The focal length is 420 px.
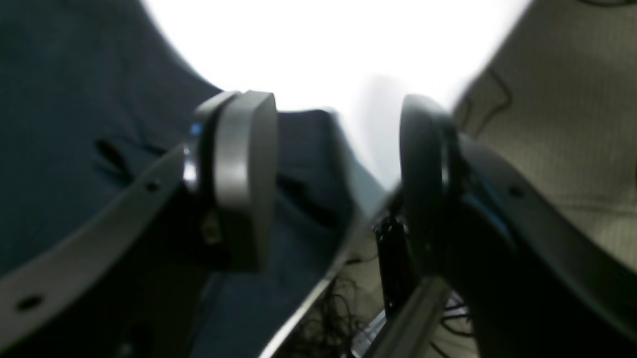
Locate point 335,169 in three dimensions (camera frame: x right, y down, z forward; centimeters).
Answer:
(0.8, -0.5, 18.1)

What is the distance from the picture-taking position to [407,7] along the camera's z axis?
0.530ft

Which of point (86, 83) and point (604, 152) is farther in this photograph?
point (604, 152)

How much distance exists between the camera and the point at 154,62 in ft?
0.730

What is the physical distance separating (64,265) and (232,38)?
0.521 feet

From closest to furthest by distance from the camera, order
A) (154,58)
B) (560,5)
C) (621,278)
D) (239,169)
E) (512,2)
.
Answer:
1. (621,278)
2. (239,169)
3. (512,2)
4. (154,58)
5. (560,5)

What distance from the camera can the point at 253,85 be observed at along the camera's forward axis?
20.0 cm

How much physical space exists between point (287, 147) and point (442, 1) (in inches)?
3.39

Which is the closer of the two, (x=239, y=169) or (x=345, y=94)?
(x=239, y=169)

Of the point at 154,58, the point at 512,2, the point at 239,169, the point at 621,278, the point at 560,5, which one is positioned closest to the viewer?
the point at 621,278

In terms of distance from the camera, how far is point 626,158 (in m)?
0.716

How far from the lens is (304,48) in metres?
0.185

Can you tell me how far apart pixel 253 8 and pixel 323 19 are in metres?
0.038

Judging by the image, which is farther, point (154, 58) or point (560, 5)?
point (560, 5)

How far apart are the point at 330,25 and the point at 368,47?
0.020 meters

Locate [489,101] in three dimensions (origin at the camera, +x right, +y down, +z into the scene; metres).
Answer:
(0.338, -0.153, 0.802)

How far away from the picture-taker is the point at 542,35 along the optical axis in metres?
0.741

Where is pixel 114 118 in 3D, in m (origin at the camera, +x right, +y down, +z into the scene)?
(-0.109, -0.033, 0.224)

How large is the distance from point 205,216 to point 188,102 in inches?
5.53

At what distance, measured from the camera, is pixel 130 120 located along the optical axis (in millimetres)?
220

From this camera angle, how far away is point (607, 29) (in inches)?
27.41

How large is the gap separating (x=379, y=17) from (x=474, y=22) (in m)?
0.038

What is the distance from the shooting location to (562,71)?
0.738m
